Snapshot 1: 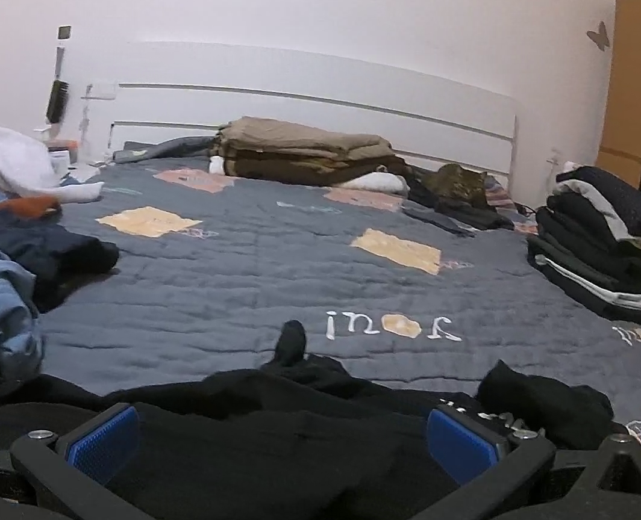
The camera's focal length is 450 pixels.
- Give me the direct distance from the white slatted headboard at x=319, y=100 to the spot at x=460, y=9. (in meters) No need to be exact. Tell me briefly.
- 0.8 m
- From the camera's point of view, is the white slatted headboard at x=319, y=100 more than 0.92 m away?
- Yes
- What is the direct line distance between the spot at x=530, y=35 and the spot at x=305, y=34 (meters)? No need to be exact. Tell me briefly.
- Close to 1.1 m.
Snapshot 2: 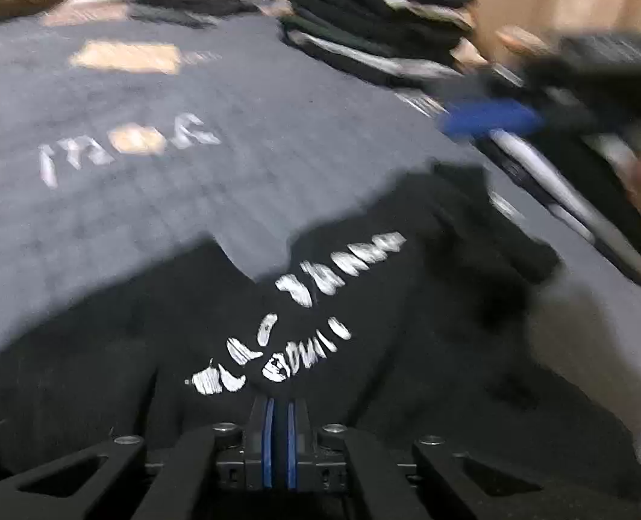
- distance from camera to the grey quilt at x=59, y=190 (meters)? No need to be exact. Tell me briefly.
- Somewhere near 0.3 m.
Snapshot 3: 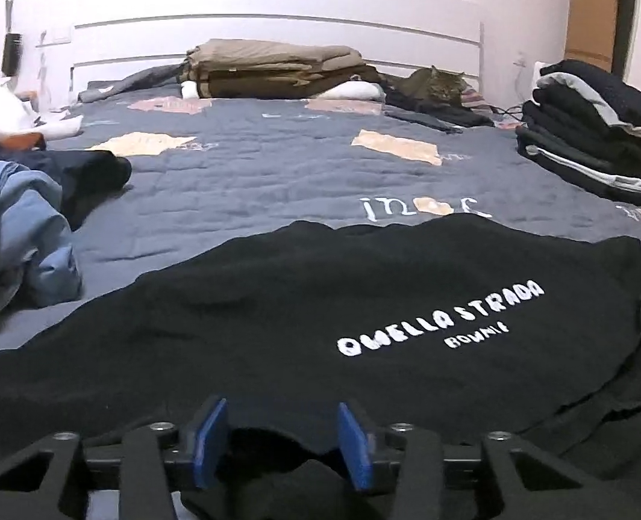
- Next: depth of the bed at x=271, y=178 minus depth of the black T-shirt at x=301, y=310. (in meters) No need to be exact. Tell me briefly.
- 0.3 m behind.
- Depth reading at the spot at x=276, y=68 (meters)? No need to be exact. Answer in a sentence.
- Its depth is about 1.4 m.
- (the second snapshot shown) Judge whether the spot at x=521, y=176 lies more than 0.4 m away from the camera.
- Yes
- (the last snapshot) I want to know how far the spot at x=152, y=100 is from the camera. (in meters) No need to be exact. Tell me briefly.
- Maybe 1.3 m.
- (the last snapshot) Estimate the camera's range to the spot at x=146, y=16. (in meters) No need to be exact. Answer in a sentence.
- The camera is 1.5 m from the spot at x=146, y=16.
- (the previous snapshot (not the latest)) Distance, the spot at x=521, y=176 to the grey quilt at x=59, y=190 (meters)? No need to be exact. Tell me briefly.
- About 0.6 m, straight-line.
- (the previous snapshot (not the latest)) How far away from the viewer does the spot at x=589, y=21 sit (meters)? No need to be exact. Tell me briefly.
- Depth: 1.1 m.
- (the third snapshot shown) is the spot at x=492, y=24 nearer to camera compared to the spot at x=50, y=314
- No
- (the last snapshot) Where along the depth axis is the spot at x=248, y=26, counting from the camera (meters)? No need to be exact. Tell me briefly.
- Around 1.6 m.
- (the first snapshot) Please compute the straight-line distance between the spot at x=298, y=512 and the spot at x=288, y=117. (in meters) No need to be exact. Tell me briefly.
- Best guess: 1.7 m.
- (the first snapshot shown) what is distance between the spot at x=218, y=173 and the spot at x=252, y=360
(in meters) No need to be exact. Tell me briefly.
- About 1.1 m apart.
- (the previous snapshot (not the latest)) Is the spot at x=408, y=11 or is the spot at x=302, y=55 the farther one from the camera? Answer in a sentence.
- The spot at x=302, y=55, it's more distant.
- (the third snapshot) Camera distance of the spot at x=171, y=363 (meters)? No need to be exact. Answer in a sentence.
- Its depth is about 0.3 m.
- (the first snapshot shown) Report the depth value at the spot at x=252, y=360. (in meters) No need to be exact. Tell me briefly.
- Roughly 0.5 m.
